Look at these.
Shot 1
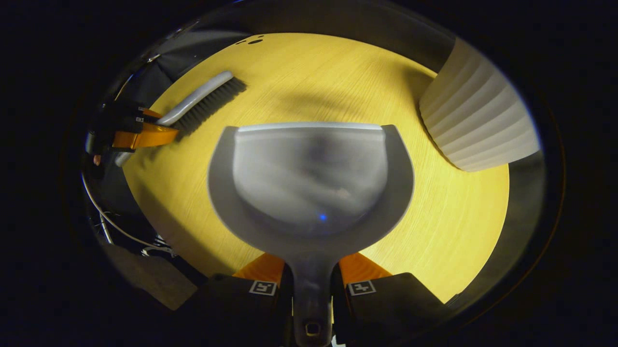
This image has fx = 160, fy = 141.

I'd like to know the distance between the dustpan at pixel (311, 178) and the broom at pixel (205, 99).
Approx. 23.7 centimetres.
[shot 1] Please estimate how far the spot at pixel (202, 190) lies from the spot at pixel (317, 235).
Approx. 17.6 centimetres.
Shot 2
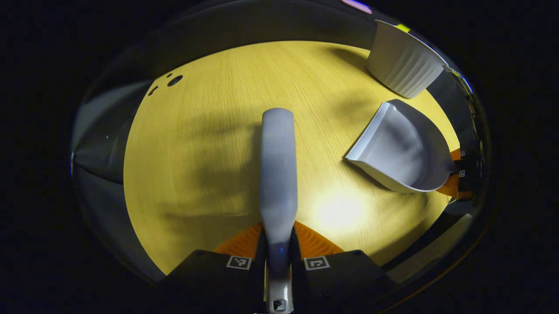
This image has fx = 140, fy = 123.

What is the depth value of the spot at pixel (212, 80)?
Approx. 24.5 centimetres.
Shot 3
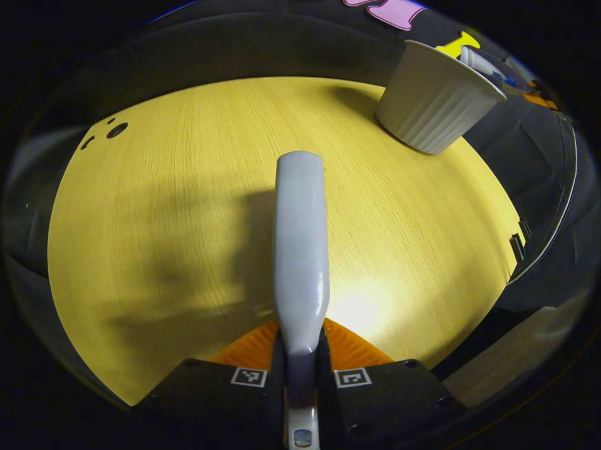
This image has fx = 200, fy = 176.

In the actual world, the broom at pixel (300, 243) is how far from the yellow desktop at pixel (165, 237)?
Approx. 17.9 centimetres.
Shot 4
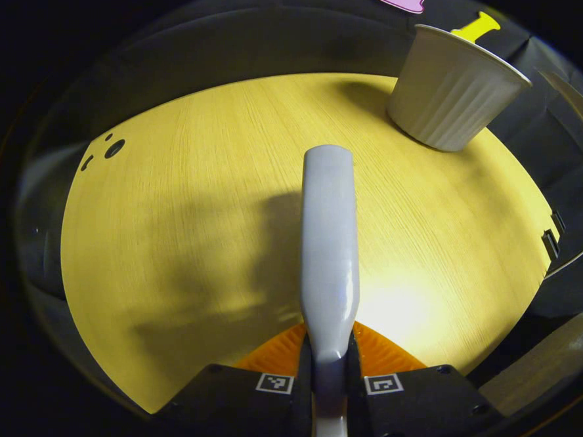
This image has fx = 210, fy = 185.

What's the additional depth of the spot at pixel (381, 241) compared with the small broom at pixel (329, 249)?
Approx. 11.6 centimetres.
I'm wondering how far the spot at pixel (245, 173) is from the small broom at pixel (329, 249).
Approx. 19.7 centimetres.
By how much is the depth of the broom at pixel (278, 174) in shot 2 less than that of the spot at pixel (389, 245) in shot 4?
11.7 centimetres.
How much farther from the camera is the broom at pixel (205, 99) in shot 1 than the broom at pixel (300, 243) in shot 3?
6.2 centimetres.
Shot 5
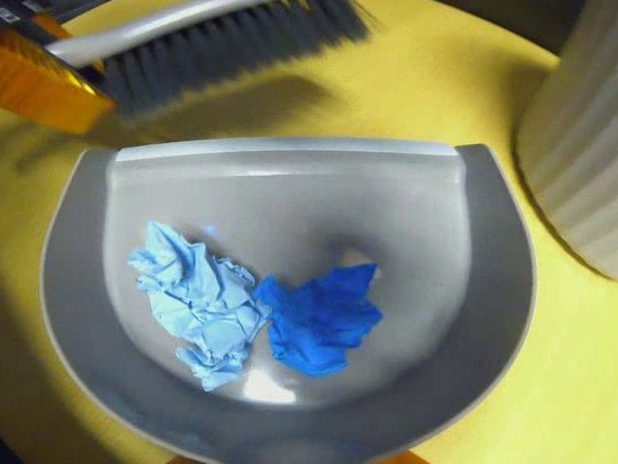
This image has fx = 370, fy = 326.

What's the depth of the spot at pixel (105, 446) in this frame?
Approx. 14.7 centimetres.
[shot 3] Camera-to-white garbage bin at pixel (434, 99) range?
Approx. 22.2 centimetres.
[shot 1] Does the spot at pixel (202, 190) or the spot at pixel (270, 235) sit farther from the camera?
The spot at pixel (202, 190).
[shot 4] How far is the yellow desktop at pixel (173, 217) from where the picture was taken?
Approx. 24.7 centimetres.
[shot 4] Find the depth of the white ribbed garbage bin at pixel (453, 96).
Approx. 19.4 centimetres.
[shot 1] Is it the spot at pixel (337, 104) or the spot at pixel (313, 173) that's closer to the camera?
The spot at pixel (313, 173).
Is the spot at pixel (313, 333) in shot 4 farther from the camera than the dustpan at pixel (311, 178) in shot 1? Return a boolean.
False
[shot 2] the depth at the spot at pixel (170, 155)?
Approx. 19.2 centimetres.
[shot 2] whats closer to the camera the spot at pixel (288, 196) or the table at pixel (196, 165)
The spot at pixel (288, 196).
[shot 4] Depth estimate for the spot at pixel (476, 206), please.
Approx. 26.3 centimetres.
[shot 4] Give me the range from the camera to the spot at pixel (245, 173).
Approx. 27.4 centimetres.
